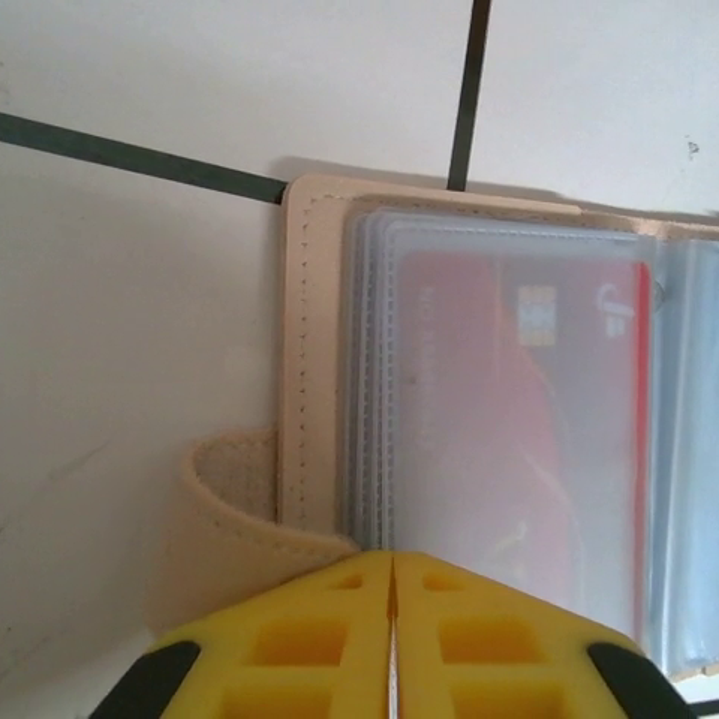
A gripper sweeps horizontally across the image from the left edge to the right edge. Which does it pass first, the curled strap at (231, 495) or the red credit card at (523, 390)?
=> The curled strap.
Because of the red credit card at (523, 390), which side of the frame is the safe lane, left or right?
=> Left.
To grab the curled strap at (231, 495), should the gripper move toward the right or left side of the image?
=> Left.
